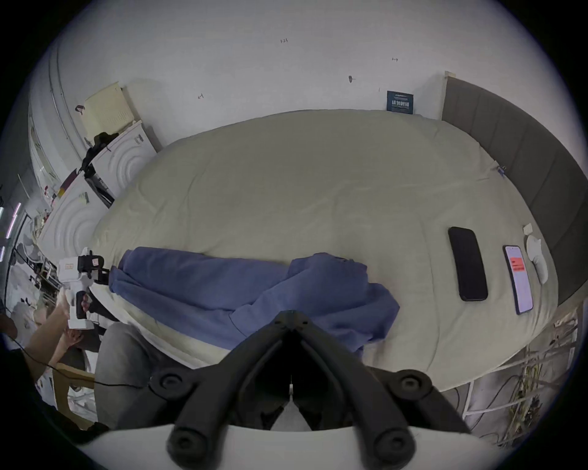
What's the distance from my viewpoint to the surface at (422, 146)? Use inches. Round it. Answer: Approximately 17 in.
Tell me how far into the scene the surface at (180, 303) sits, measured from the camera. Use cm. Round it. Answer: Approximately 24 cm.
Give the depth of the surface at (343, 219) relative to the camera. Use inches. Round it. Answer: Approximately 13 in.
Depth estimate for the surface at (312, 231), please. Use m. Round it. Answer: Approximately 0.31 m.
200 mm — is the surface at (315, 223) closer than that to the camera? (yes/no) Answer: No.
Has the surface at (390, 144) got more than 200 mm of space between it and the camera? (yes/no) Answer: Yes.
